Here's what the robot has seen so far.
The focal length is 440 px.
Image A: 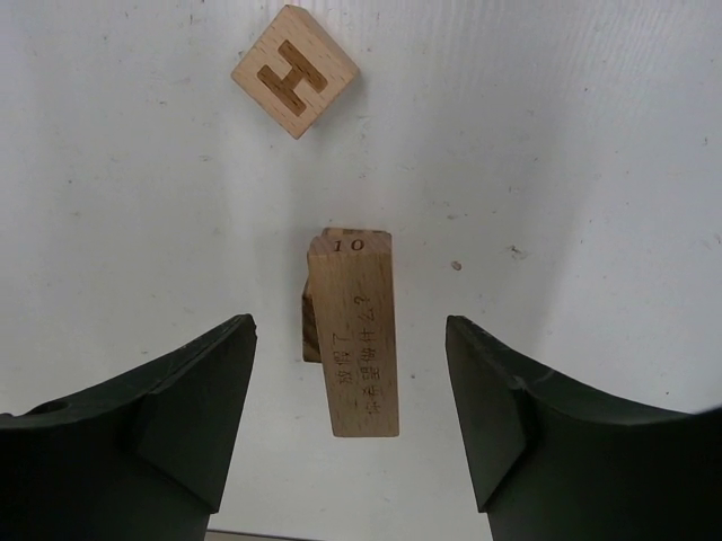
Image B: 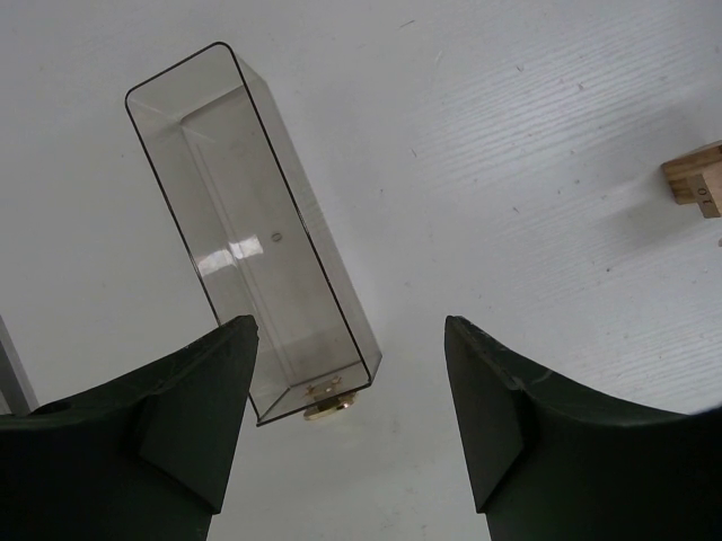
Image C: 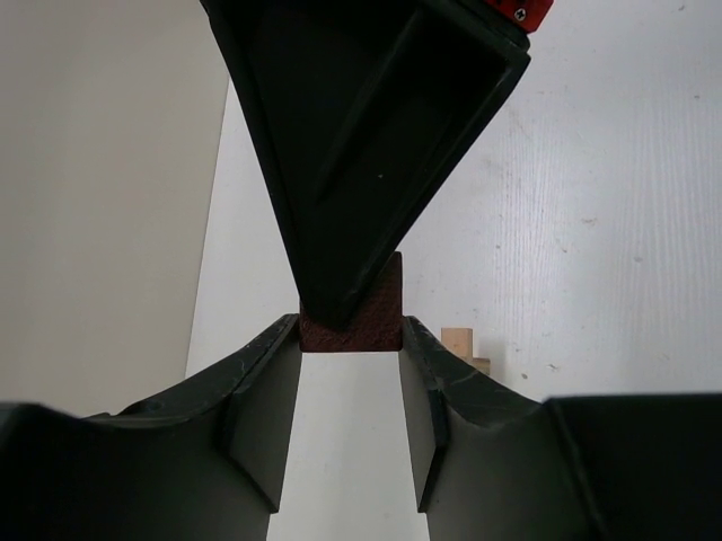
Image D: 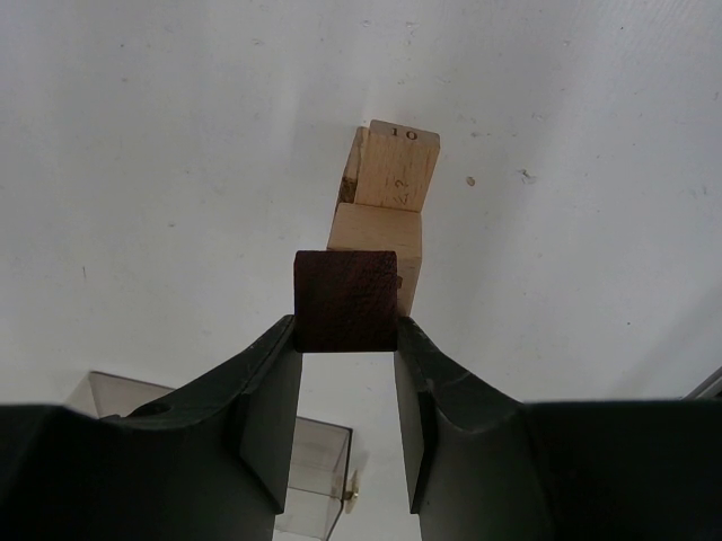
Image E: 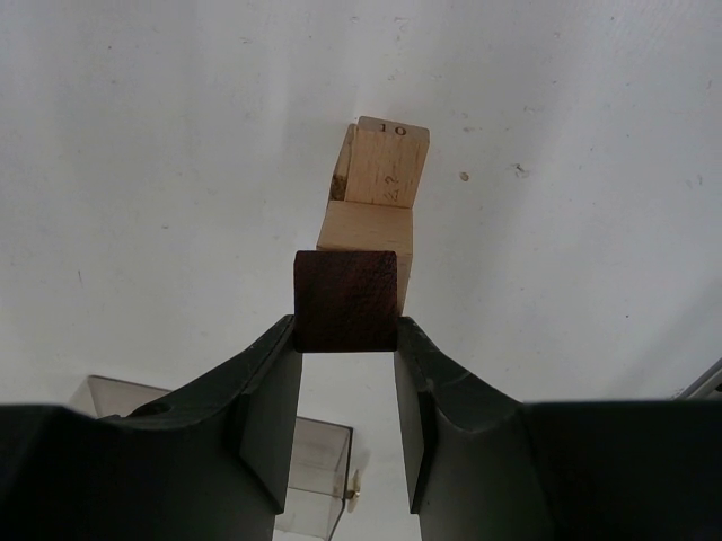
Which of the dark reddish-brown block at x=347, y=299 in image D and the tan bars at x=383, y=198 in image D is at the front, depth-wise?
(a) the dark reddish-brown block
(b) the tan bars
a
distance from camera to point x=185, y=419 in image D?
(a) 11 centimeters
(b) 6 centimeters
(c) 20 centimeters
b
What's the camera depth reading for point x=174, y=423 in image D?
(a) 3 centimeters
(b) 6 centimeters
b
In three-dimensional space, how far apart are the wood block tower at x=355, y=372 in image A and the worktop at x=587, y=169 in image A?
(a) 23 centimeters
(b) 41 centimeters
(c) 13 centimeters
c
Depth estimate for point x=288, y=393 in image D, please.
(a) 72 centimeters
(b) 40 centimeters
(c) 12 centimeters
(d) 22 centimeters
c
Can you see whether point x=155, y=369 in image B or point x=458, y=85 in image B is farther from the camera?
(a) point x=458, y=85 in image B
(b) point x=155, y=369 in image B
a
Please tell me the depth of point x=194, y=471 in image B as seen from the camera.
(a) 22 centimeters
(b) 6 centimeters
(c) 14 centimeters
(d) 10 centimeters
d
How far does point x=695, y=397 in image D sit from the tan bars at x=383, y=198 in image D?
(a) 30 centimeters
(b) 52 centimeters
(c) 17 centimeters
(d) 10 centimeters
a
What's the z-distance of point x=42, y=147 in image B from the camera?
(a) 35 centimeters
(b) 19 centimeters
a
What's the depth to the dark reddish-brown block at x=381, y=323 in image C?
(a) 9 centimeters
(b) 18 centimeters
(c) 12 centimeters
c
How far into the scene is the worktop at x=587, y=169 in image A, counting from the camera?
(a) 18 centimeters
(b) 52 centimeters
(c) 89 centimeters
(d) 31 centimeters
a
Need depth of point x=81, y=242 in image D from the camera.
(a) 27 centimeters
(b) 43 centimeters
a
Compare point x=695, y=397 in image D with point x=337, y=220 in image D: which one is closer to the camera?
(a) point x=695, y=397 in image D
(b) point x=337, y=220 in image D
b
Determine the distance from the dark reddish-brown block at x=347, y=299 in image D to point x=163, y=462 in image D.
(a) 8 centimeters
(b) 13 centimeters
a
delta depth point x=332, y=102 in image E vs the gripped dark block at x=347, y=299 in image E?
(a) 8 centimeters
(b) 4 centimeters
a
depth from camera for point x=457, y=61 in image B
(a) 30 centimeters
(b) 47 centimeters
a
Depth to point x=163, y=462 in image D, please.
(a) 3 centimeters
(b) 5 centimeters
b
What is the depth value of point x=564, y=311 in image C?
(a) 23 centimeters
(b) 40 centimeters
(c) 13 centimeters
b
